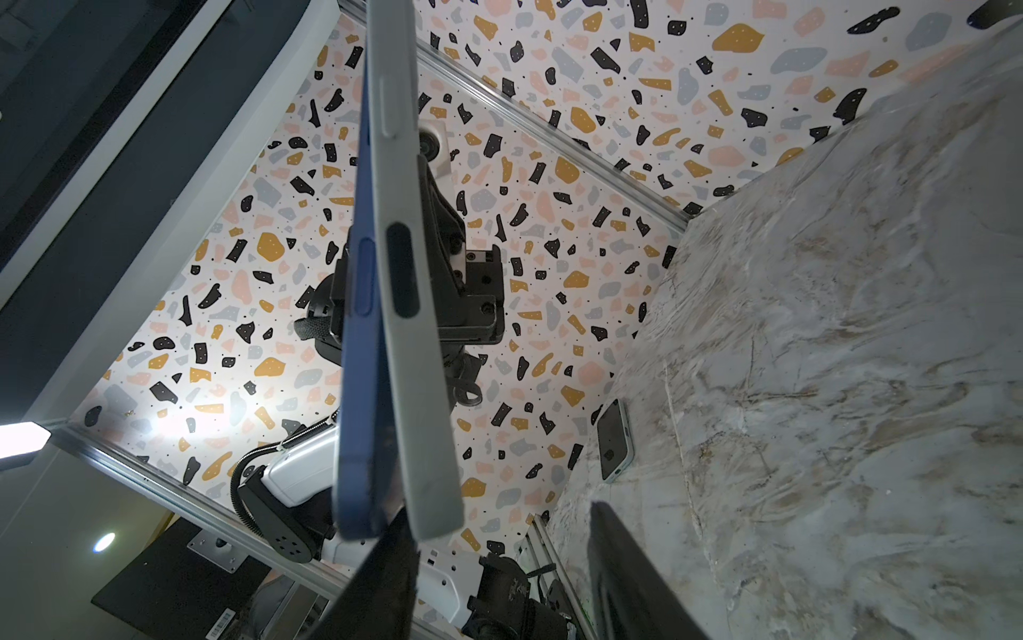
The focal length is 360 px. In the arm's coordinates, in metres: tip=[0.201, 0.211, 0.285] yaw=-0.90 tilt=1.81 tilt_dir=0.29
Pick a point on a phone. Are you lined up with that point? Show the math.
Phone: pixel (359, 354)
Where the gripper would land if lowered vertically: below the image
Gap right in the image ≈ 0.020 m
Gap up in the image ≈ -0.013 m (measured parallel to the ground, though from here the point appears above the landing spot)
Image right, in the arm's axes = (cos(yaw), sin(yaw)) = (cos(-0.90), sin(-0.90)) = (0.622, -0.783)
Image up, in the arm's axes = (-sin(yaw), cos(yaw)) = (0.783, 0.622)
Move = gap right * image right + gap up * image up = 0.020 * (0.622, -0.783) + (-0.013) * (0.783, 0.622) = (0.002, -0.024) m
Target = tip + move = (0.201, 0.211) + (0.002, -0.024) = (0.203, 0.187) m
Distance to move = sqrt(0.002^2 + (-0.024)^2) = 0.024 m
Lined up (within 0.02 m)? 0.024 >= 0.02, so no
